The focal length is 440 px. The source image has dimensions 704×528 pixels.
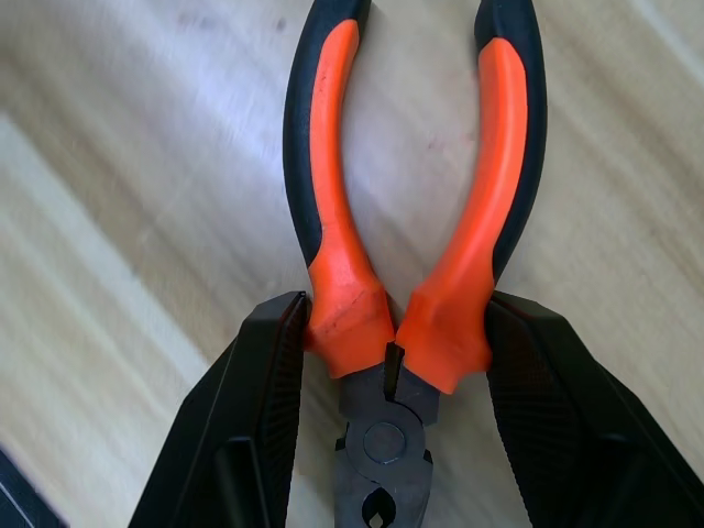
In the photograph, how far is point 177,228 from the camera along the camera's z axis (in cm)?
10.9

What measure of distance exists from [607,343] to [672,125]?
5.7 centimetres

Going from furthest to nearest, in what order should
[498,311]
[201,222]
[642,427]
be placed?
[201,222] > [498,311] > [642,427]

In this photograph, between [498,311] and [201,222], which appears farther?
[201,222]

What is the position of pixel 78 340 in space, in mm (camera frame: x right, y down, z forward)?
(-69, 20, 110)

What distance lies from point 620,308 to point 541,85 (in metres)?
0.06

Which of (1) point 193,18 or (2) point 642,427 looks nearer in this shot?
(2) point 642,427

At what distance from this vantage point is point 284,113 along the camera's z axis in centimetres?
10.6

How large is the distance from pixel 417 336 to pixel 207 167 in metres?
0.07

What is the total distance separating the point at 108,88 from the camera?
0.355 ft

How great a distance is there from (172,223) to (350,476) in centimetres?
7.3

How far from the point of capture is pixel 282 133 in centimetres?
10.7

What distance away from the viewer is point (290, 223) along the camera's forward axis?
10.7 cm

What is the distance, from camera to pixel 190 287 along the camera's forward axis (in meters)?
0.11

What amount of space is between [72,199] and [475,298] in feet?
0.33

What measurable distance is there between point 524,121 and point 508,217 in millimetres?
20

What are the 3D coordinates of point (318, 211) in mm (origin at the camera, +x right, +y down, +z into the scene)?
(-6, -11, 94)

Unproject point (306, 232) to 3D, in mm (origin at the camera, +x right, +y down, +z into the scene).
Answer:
(-9, -7, 96)

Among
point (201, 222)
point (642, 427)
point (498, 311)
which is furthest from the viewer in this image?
point (201, 222)

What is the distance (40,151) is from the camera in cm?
10.9

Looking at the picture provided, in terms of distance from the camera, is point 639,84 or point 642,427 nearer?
point 642,427

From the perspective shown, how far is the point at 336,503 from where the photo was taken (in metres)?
0.09

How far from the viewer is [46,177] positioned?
11.0cm
